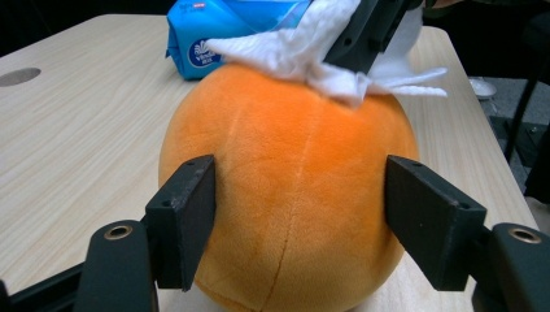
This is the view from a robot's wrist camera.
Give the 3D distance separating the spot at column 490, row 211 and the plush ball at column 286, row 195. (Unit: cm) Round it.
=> 16 centimetres
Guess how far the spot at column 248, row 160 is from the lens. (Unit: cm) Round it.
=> 9 centimetres
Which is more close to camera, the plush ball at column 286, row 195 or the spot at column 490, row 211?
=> The plush ball at column 286, row 195
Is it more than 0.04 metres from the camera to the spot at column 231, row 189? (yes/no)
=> Yes
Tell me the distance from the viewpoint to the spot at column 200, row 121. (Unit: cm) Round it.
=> 10 centimetres
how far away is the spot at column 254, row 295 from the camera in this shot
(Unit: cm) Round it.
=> 9 centimetres
